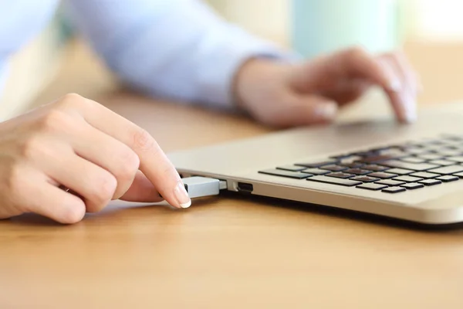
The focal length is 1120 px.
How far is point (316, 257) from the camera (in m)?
0.538
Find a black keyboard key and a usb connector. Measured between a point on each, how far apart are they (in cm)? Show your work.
Black keyboard key: pixel (334, 181), depth ≈ 59.6 cm
Usb connector: pixel (203, 186), depth ≈ 62.2 cm
Difference across the image ≈ 7.1 cm
Depth difference = 62.2 - 59.6 = 2.6 cm
Total distance = √(difference across the image² + depth difference²) = √(7.1² + 2.6²) = 7.6 cm
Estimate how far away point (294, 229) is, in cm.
57.5
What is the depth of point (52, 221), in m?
0.595
